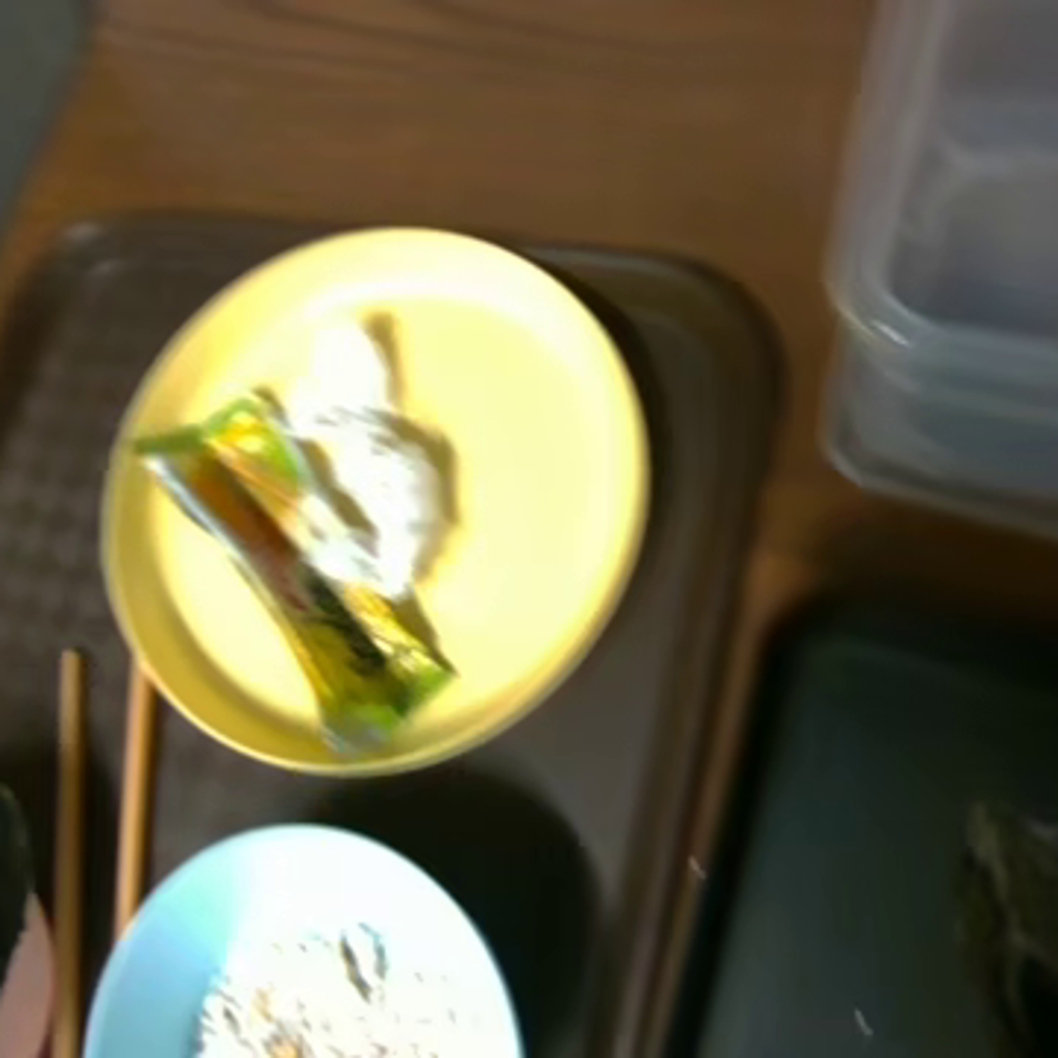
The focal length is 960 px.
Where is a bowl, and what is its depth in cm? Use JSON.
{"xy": [280, 883], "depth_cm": 28.3}
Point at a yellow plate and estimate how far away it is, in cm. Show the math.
Pixel: (515, 380)
Opposite edges: (173, 702), (574, 301)
Span in pixels = √((574 − 173)² + (702 − 301)²) = 567 px
Real span ≈ 18.4 cm
Distance from the camera = focal length × real span ÷ span in pixels = 960 × 18.4 ÷ 567 = 31.2 cm
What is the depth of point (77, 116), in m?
0.428
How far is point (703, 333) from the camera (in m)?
0.318
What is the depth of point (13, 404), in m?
0.386
